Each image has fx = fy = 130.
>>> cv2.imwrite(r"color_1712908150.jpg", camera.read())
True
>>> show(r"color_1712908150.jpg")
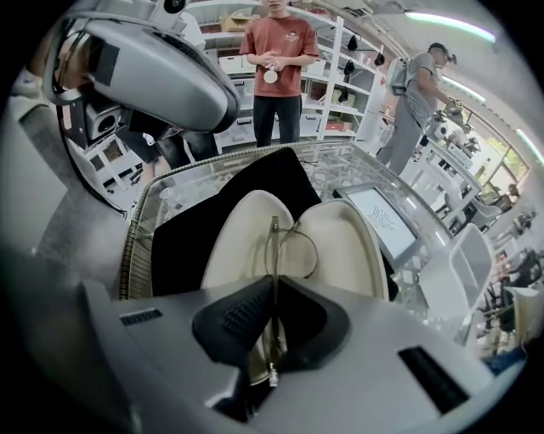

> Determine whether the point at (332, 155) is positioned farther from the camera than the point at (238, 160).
Yes
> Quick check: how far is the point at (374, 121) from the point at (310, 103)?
170 centimeters
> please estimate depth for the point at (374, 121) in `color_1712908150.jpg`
195 centimeters
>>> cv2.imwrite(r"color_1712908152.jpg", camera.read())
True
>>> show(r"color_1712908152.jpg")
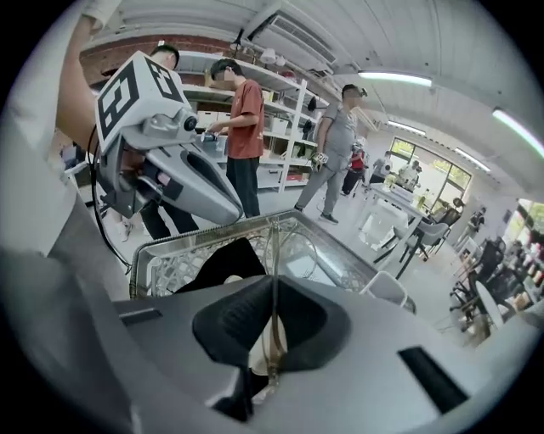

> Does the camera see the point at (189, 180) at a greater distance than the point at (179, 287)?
No
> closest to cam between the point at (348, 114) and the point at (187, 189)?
The point at (187, 189)
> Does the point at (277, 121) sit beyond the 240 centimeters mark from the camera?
No
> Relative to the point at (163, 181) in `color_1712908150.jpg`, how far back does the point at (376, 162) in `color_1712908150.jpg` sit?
8 centimeters
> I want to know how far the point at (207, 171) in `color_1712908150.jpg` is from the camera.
26 centimeters
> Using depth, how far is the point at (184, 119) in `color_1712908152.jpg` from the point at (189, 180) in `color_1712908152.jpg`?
7 centimeters
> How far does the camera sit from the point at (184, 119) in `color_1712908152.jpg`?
10 centimeters
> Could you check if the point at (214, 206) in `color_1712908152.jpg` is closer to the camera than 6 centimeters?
No
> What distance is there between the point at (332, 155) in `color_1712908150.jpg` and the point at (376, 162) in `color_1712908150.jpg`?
15 centimeters
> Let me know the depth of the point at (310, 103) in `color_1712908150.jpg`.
147 centimeters
